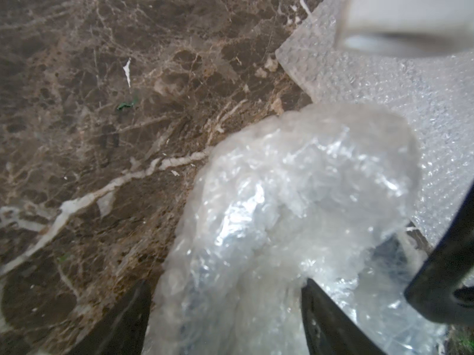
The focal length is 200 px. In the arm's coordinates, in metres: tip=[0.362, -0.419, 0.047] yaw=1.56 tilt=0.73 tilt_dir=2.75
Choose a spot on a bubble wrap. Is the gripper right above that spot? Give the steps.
Bubble wrap: at (451, 94)
Spot straight below the gripper: (208, 274)
Error right in the picture ≈ 0.292 m
Error up in the picture ≈ 0.168 m
Picture right, in the arm's axes = (cos(yaw), sin(yaw)) = (cos(1.56), sin(1.56)) = (0.011, 1.000)
Picture up, in the arm's axes = (-sin(yaw), cos(yaw)) = (-1.000, 0.011)
Move = error right × picture right + error up × picture up = 0.292 × (0.011, 1.000) + 0.168 × (-1.000, 0.011) = (-0.165, 0.294) m
Target = tip + move = (0.362, -0.419) + (-0.165, 0.294) = (0.197, -0.125) m
Distance to move = √((-0.165)² + 0.294²) = 0.337 m
Lined up (within 0.02 m)? 0.337 ≥ 0.02, so no
